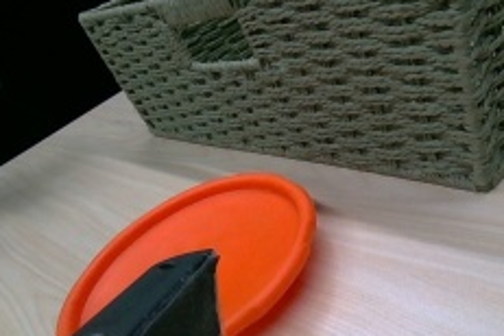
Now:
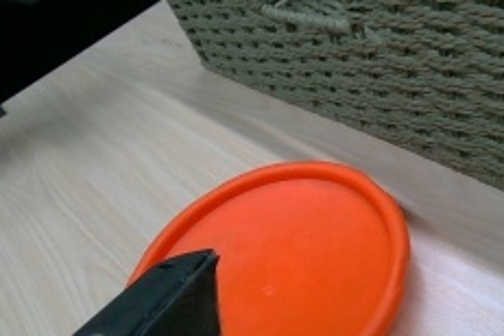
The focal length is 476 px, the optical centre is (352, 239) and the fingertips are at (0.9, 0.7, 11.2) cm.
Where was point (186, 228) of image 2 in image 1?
[125, 245]
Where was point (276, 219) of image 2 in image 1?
[207, 225]
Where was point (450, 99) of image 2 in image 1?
[340, 104]
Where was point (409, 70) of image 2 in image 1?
[307, 88]
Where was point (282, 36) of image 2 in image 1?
[210, 85]
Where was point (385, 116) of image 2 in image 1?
[298, 135]
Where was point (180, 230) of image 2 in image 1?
[118, 248]
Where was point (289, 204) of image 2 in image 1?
[219, 211]
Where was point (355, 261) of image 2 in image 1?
[273, 242]
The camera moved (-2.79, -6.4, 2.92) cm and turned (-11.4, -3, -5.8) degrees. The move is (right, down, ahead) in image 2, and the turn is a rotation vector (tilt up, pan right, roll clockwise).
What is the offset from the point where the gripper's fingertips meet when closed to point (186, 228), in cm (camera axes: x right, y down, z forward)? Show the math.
Match in image 1: (125, 245)
Lens distortion: small
Without the rotation = (125, 245) rotated by (11.4, 3, 5.8) degrees = (156, 128)
Parallax in y = 128 - 228 = -100 px
Pixels from centre = 128 - 239 = -111 px
Depth = (focal length · move down - pixels from centre · move ahead) / parallax = (476 · (-6.4) - (-111) · 2.92) / (-100) = (-3046.4 - (-324.12)) / (-100) = -2722.28 / (-100) = 27.2 cm
Right of the camera = (x - centre x) · depth / focal length = (186 - 352) · 27.2 / 476 = -9.5 cm
Down from the camera = (y - centre y) · depth / focal length = (228 - 239) · 27.2 / 476 = -0.6 cm
From the fingertips = (right, down, depth) - fingertips = (-9.5, -0.6, 27.2) - (0.9, 0.7, 11.2) = (-10.4, -1.3, 16.0) cm
Between the fingers? no
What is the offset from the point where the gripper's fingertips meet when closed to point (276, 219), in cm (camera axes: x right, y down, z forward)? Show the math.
Match in image 1: (207, 225)
Lens distortion: small
Without the rotation = (207, 225) rotated by (11.4, 3, 5.8) degrees = (237, 116)
Parallax in y = 116 - 219 = -103 px
Pixels from centre = 116 - 239 = -123 px
Depth = (focal length · move down - pixels from centre · move ahead) / parallax = (476 · (-6.4) - (-123) · 2.92) / (-103) = (-3046.4 - (-359.16)) / (-103) = -2687.24 / (-103) = 26.1 cm
Right of the camera = (x - centre x) · depth / focal length = (276 - 352) · 26.1 / 476 = -4.2 cm
Down from the camera = (y - centre y) · depth / focal length = (219 - 239) · 26.1 / 476 = -1.1 cm
From the fingertips = (right, down, depth) - fingertips = (-4.2, -1.1, 26.1) - (0.9, 0.7, 11.2) = (-5.1, -1.8, 14.9) cm
Between the fingers? no
